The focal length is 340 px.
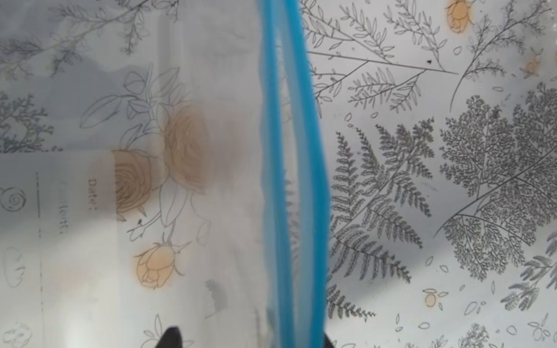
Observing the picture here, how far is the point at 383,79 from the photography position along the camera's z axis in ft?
0.645

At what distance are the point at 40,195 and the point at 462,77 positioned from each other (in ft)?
0.774

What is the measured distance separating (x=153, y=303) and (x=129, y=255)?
2.4 centimetres

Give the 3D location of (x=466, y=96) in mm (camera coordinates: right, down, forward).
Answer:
(113, -45, 221)

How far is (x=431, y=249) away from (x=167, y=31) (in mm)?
186

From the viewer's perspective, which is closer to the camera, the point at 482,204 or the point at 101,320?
the point at 101,320

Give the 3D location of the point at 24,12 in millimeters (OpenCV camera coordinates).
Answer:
(-106, -63, 125)

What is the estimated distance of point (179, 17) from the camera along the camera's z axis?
5.92 inches

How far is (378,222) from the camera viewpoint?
20.0 centimetres

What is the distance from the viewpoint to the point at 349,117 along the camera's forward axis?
19.0 centimetres

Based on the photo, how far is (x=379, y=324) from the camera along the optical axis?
0.204m

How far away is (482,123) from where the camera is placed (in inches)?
8.93

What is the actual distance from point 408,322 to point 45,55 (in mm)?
227

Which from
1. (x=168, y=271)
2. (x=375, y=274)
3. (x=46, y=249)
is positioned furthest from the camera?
(x=375, y=274)

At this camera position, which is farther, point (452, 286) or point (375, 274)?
point (452, 286)

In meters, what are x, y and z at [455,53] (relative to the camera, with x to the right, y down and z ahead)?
(0.105, -0.069, 0.216)

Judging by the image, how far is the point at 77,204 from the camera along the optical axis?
139mm

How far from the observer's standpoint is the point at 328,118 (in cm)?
18.4

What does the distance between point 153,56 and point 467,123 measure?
0.188m

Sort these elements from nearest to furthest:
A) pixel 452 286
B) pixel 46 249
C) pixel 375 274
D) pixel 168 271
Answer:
pixel 46 249 < pixel 168 271 < pixel 375 274 < pixel 452 286

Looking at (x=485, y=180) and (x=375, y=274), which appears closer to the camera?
(x=375, y=274)

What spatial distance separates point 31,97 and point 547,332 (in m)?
0.332

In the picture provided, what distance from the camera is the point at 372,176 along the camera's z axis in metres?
0.197
